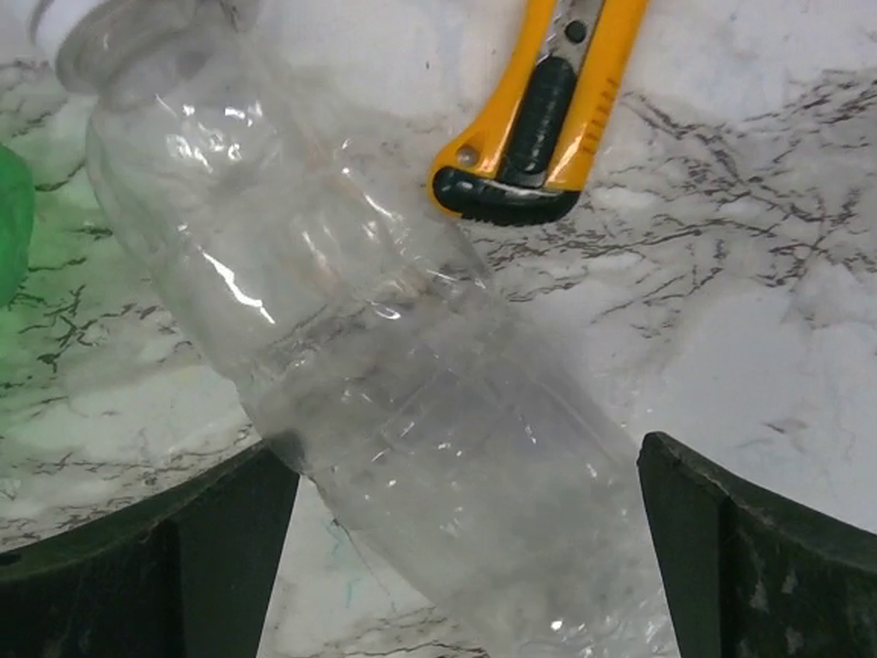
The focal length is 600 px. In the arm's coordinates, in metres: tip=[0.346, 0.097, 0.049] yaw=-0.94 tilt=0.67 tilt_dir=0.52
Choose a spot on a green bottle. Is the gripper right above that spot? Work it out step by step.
Green bottle: at (15, 265)
Going straight down, the gripper lands at: (464, 416)
Offset right in the image: about -0.103 m
Offset up in the image: about 0.047 m
Image right, in the arm's axes = (cos(yaw), sin(yaw)) = (cos(-0.94), sin(-0.94)) = (0.590, -0.808)
Image up, in the arm's axes = (-sin(yaw), cos(yaw)) = (0.808, 0.590)
Move = offset right * image right + offset up * image up = -0.103 * (0.590, -0.808) + 0.047 * (0.808, 0.590) = (-0.023, 0.111) m
New position = tip + move = (0.346, 0.097) + (-0.023, 0.111) = (0.323, 0.208) m
Distance to move = sqrt((-0.023)^2 + 0.111^2) = 0.113 m
Lined up (within 0.02 m)? 0.113 >= 0.02, so no
